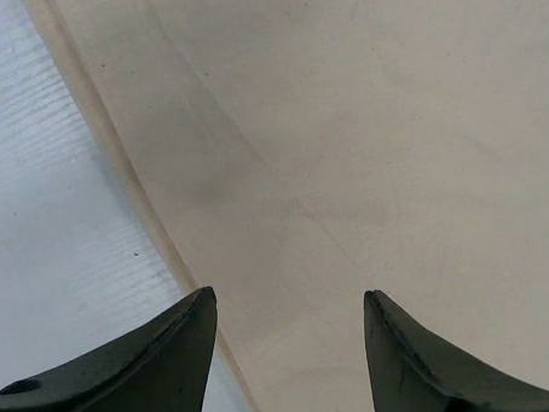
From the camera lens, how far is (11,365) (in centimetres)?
23.9

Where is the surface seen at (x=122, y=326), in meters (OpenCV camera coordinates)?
(-0.078, 0.062, 0.246)

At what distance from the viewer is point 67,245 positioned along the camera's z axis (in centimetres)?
23.0

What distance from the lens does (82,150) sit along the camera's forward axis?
0.722 feet

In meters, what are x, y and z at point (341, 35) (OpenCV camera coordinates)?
(0.031, -0.079, 0.226)

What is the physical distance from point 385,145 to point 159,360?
0.18 m

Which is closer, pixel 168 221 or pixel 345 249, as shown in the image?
pixel 168 221

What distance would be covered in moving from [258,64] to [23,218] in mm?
127

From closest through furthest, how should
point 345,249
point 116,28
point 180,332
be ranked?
point 180,332
point 116,28
point 345,249

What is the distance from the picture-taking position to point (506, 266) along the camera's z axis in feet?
0.92

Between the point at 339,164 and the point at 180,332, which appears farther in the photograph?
the point at 339,164

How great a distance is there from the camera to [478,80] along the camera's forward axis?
245 millimetres

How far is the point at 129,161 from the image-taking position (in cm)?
22.4

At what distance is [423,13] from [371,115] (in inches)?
2.09

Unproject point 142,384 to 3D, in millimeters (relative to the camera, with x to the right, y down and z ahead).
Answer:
(-24, 32, 85)

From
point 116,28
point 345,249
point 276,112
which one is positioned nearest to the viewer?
point 116,28

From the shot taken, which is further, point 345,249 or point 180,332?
point 345,249

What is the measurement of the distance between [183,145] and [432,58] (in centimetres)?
12.9

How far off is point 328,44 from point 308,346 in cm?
16.2

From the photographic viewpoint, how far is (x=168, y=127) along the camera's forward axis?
0.729 ft

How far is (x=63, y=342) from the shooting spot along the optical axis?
0.792 feet

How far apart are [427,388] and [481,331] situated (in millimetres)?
252

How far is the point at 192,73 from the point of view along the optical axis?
0.22 m
